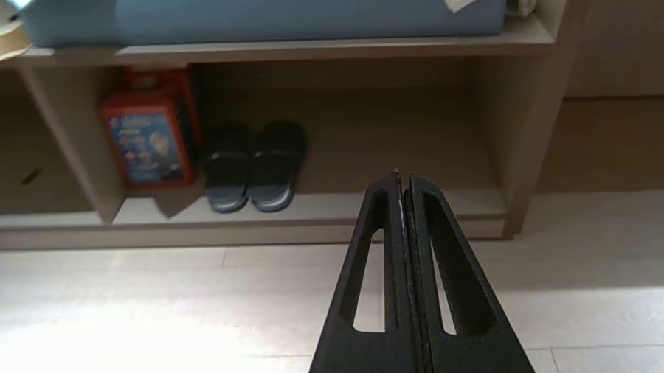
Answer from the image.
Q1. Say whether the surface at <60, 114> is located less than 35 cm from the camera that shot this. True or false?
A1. false

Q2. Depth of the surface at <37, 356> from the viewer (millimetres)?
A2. 844

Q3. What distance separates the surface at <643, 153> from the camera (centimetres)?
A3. 114.0

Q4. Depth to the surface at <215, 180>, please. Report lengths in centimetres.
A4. 100.4

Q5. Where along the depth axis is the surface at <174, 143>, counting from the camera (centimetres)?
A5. 97.4

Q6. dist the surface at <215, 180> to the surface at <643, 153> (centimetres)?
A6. 101.7

